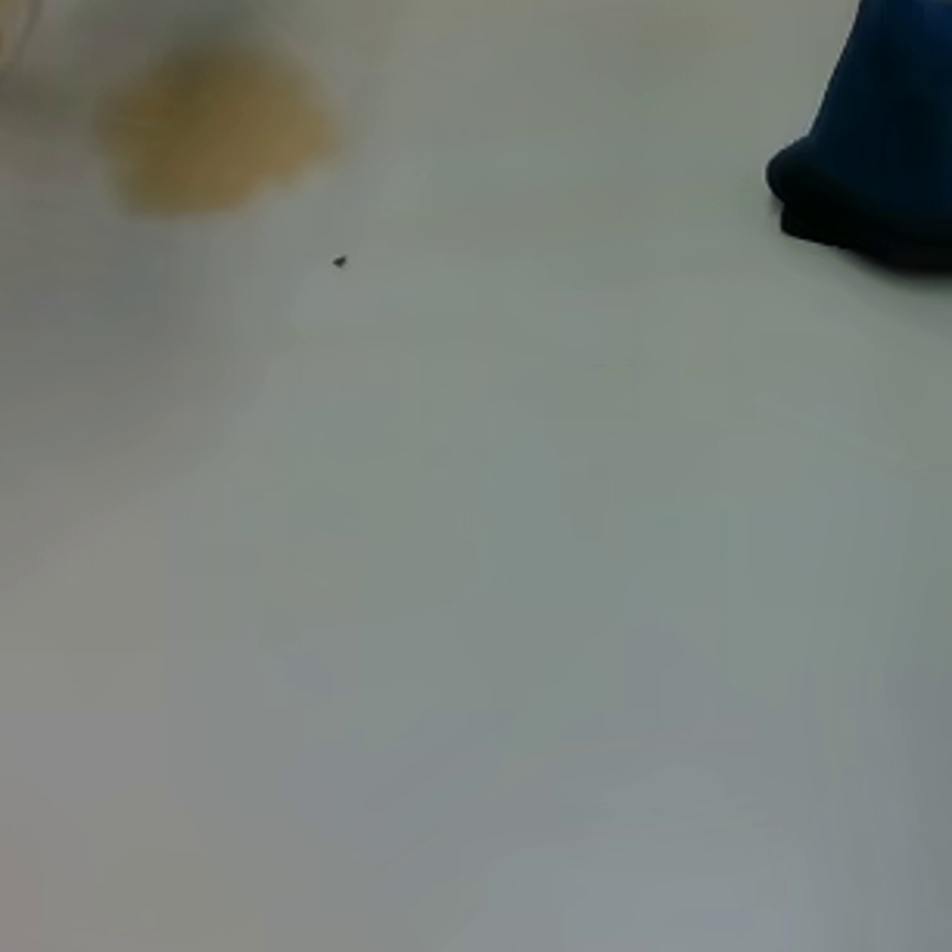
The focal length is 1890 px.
Question: Does the stain at [219, 126] measure less than 4 cm from side to side?
Answer: No.

Question: please estimate depth for the stain at [219, 126]
Tell me briefly.
Answer: The stain at [219, 126] has a depth from the camera of 62.6 cm.

